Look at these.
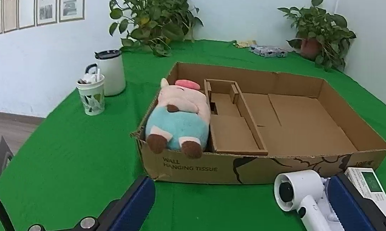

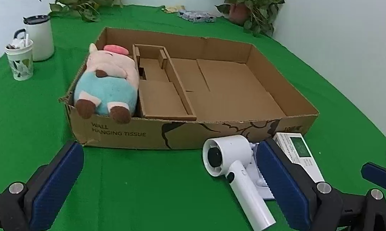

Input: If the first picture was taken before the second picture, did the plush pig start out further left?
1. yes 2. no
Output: 2. no
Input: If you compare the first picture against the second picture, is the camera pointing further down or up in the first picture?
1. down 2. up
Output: 2. up
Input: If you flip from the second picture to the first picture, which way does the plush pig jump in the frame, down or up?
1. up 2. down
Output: 2. down
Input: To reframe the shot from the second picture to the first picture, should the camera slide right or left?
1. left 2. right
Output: 1. left
